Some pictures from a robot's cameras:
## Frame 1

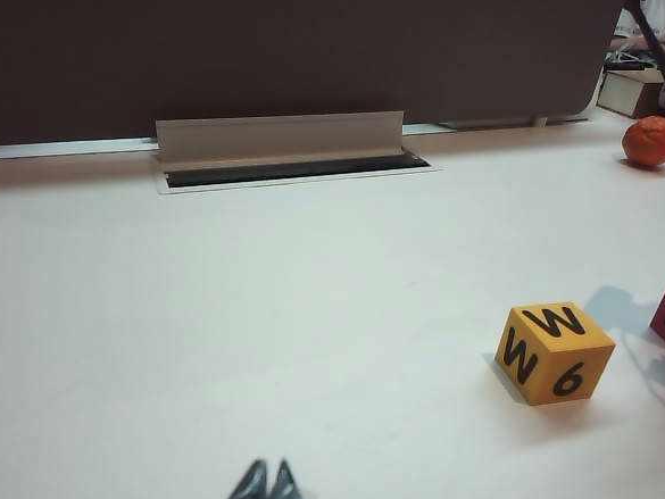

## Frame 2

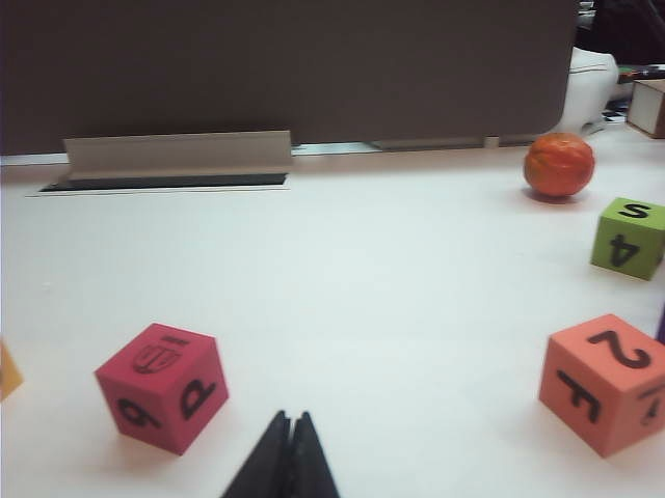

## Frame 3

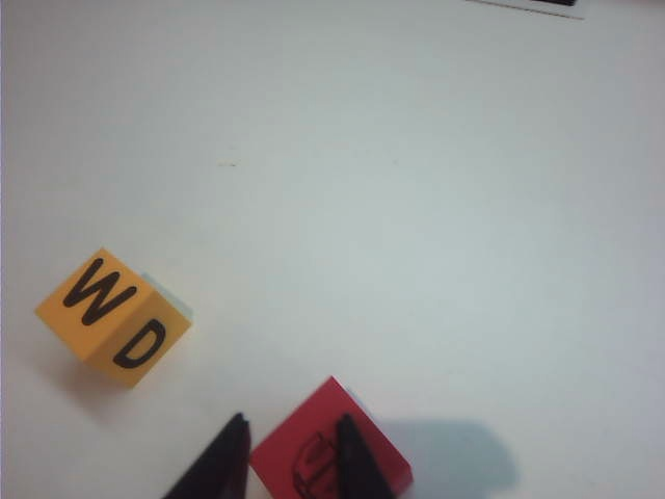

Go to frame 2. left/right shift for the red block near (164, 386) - 9.0 centimeters left
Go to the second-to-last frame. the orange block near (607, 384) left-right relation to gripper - right
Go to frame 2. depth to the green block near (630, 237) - 40.5 centimeters
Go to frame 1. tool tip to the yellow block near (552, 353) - 28.8 centimeters
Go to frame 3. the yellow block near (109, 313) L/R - left
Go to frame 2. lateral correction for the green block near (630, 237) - right
